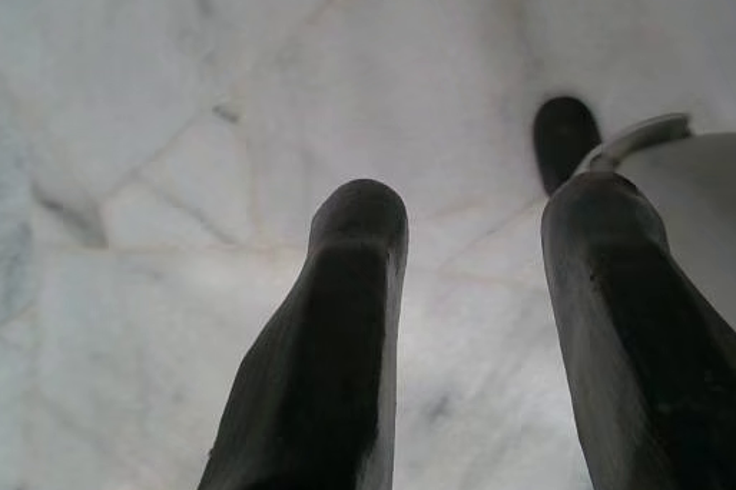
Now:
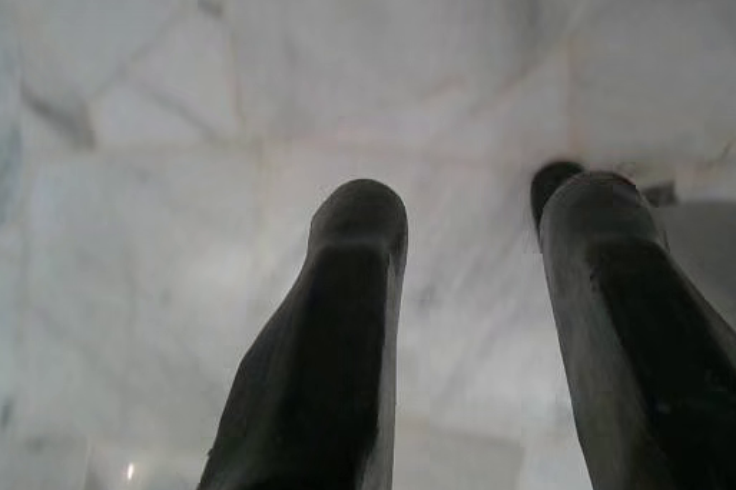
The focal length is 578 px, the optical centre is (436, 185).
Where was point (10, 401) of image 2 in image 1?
[20, 489]
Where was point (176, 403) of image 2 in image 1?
out of view
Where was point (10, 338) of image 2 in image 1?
[19, 428]
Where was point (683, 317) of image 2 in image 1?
on the gripper
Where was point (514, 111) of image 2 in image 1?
[531, 232]
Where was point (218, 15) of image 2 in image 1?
[234, 120]
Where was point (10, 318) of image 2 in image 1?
[19, 408]
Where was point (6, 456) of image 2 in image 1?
out of view
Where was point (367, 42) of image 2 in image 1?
[384, 158]
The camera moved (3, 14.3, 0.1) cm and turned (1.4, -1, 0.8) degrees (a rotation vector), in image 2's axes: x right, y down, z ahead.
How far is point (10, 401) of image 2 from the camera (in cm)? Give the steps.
Match in image 1: (20, 489)
Lens distortion: small
Without the rotation = (20, 489) rotated by (-1.4, 1, -0.8) degrees = (34, 509)
Disparity in y = 509 - 401 = 108 px
Pixels from centre = 509 - 185 = 324 px
Depth = (focal length * move down - pixels from centre * move ahead) / disparity = (578 * 14.3 - 324 * 0.1) / 108 = (8265.4 - 32.4) / 108 = 8233 / 108 = 76.2 cm
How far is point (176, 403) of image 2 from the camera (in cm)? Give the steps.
Match in image 1: out of view, so can't triangulate
Estimated depth ≈ 71.5 cm
